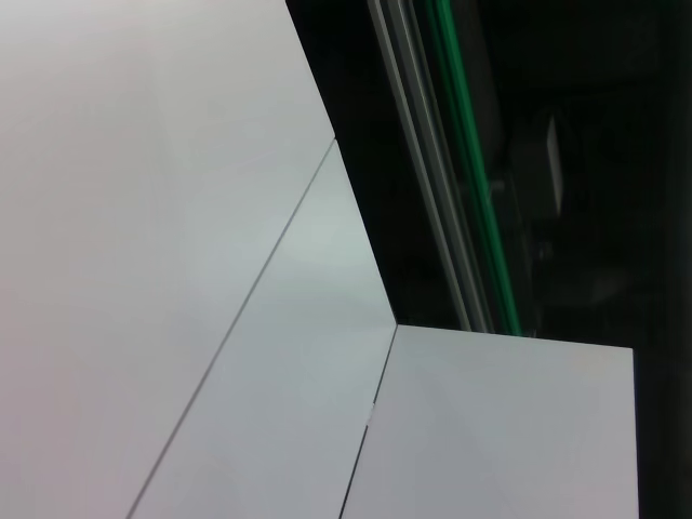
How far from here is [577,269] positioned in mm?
2713

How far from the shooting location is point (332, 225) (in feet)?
2.662

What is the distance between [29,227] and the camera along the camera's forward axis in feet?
1.326

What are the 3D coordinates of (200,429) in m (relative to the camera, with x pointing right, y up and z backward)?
(-0.116, -0.141, -0.555)

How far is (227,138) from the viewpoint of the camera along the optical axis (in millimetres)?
596

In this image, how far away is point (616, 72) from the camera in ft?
7.384

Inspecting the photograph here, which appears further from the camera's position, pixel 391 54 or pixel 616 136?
pixel 616 136

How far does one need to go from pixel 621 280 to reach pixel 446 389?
6.531ft

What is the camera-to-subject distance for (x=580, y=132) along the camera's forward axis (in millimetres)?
2402

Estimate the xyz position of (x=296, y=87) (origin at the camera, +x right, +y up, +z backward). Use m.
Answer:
(-0.046, 0.194, -0.728)

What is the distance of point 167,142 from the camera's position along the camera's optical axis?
51.8cm

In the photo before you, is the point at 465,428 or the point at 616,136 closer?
the point at 465,428

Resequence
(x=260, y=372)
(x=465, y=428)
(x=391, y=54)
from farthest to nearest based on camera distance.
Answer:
(x=391, y=54) → (x=465, y=428) → (x=260, y=372)

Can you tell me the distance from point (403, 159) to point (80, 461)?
1687 millimetres

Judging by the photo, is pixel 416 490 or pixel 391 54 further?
pixel 391 54

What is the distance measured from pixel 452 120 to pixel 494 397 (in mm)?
1235

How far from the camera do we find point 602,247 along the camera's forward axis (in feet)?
8.605

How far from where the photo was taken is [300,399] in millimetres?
721

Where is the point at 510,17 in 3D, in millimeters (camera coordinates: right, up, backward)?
(582, 829, -2249)

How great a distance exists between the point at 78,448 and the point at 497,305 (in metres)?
2.170

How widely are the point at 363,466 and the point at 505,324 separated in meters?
1.798

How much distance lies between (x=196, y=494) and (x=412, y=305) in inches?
73.98

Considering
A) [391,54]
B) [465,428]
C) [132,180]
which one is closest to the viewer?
[132,180]
